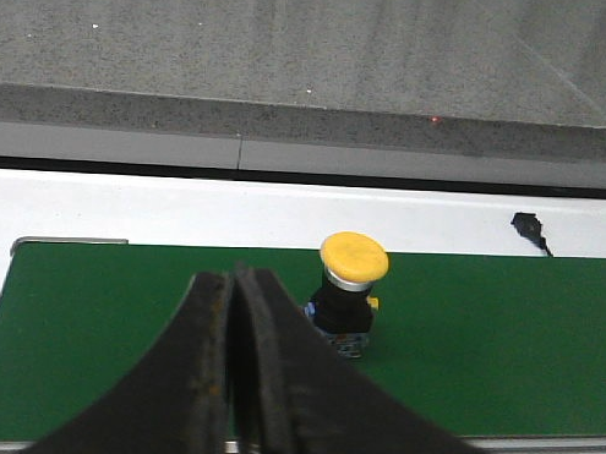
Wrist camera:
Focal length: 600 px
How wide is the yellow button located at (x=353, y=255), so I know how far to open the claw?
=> About 35 millimeters.
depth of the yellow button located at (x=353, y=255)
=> About 313 millimeters.
